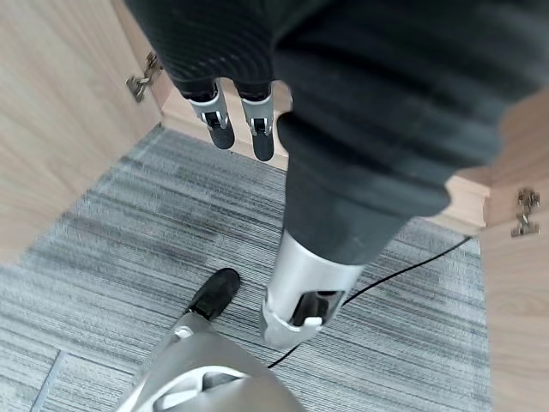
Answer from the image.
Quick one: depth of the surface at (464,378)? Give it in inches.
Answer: 23.0 in
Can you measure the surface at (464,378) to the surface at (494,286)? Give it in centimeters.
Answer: 21.2 cm
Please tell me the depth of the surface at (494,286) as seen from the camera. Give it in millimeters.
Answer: 590 mm
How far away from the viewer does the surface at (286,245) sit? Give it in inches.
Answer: 3.6 in
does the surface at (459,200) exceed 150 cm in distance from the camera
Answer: no
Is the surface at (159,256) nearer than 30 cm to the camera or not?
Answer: no
